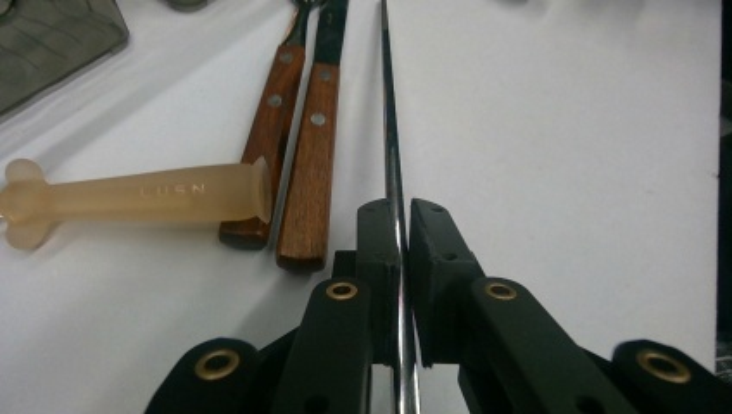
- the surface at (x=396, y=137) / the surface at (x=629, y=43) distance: 0.192 meters
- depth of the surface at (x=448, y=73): 0.197 meters
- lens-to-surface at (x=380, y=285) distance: 0.078 meters
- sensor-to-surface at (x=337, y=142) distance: 0.162 meters
